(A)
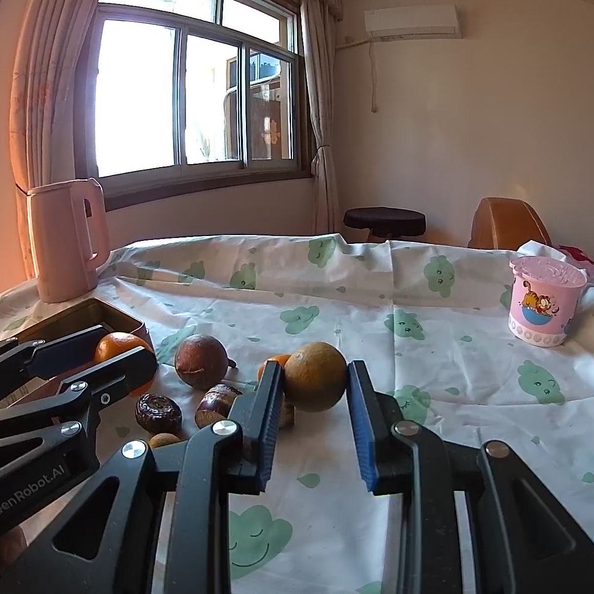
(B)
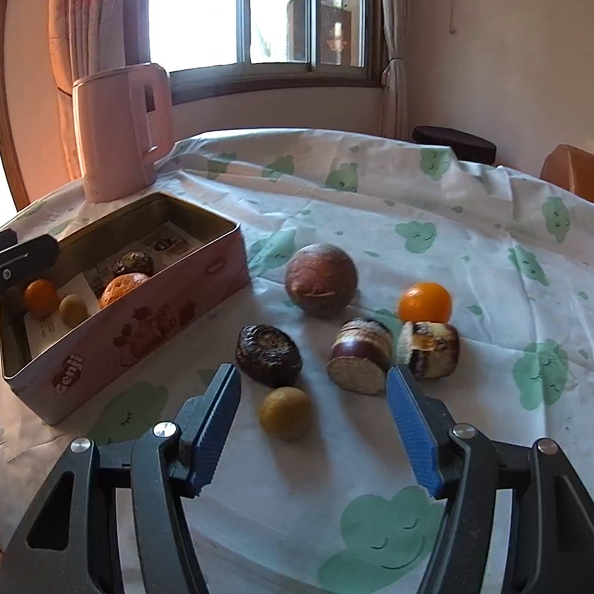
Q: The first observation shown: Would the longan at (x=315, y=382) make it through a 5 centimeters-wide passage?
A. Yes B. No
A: A
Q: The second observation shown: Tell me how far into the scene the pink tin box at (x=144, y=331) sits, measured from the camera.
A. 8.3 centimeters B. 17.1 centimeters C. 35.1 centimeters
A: B
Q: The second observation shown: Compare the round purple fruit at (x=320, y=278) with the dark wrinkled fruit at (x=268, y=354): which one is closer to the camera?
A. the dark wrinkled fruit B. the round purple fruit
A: A
